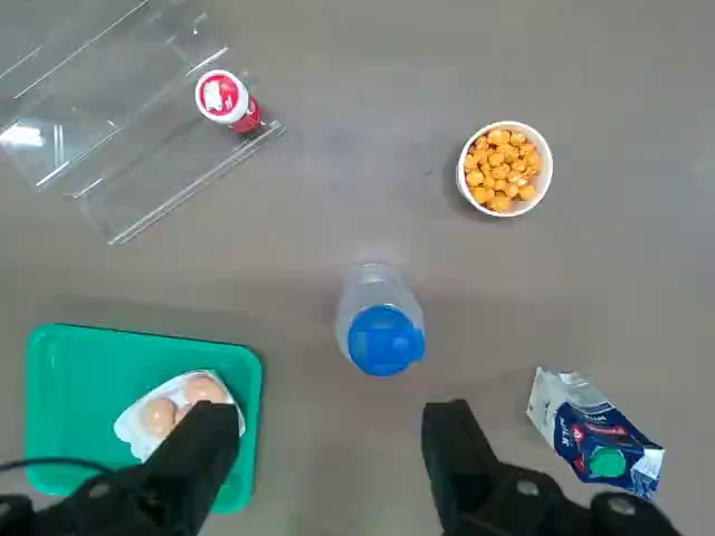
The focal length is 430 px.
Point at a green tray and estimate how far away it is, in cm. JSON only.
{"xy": [87, 373], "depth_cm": 63.3}
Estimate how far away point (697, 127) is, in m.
0.588
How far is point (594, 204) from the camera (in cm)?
60.4
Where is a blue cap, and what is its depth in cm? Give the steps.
Position in the image: (385, 343)
Endpoints: (356, 315), (407, 365)
Apparent size = sqrt((407 - 356)^2 + (365 - 315)^2) = 71 px
Actual size ≈ 6.2 cm
Depth = focal length * actual size / apparent size = 430 * 6.2 / 71 = 37.5 cm
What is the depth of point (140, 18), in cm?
56.6
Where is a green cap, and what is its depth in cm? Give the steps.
Position in the image: (607, 463)
Endpoints: (589, 462), (625, 462)
Apparent size = 625 - 589 = 36 px
Actual size ≈ 3.8 cm
Depth = focal length * actual size / apparent size = 430 * 3.8 / 36 = 45.4 cm
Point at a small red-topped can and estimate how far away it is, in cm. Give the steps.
Position in the image: (225, 101)
Endpoints: (204, 74), (247, 131)
Apparent size = sqrt((247 - 204)^2 + (131 - 74)^2) = 71 px
Actual size ≈ 8.1 cm
Depth = focal length * actual size / apparent size = 430 * 8.1 / 71 = 49.1 cm
